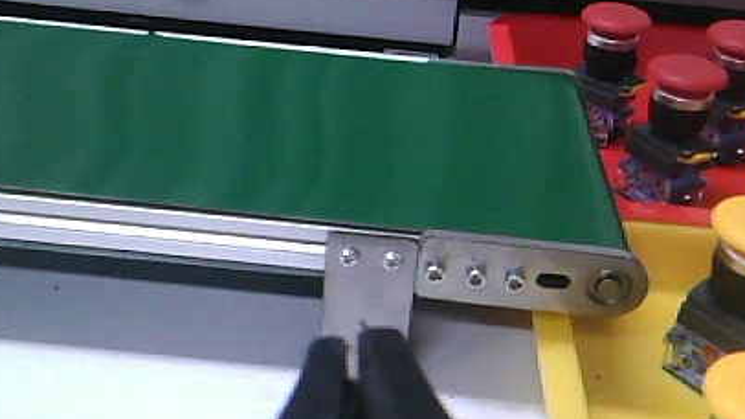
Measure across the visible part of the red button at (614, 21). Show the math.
True span ≈ 3.6 cm
Endpoints: (584, 21), (650, 21)
Span in pixels = 650 - 584 = 66 px
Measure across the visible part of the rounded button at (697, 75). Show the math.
True span ≈ 3.6 cm
Endpoints: (650, 75), (727, 75)
Span in pixels = 727 - 650 = 77 px
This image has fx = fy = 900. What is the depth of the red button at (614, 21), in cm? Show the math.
Depth = focal length · true span / span in pixels = 900 · 3.6 / 66 = 49.1 cm
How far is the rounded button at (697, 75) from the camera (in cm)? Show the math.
Depth = focal length · true span / span in pixels = 900 · 3.6 / 77 = 42.1 cm
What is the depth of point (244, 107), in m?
0.398
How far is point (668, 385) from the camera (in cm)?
36.3
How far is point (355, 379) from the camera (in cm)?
9.9
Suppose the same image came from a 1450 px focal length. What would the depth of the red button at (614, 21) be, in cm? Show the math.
Depth = focal length · true span / span in pixels = 1450 · 3.6 / 66 = 79.1 cm
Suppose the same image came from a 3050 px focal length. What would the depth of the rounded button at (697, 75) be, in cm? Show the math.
Depth = focal length · true span / span in pixels = 3050 · 3.6 / 77 = 142.6 cm
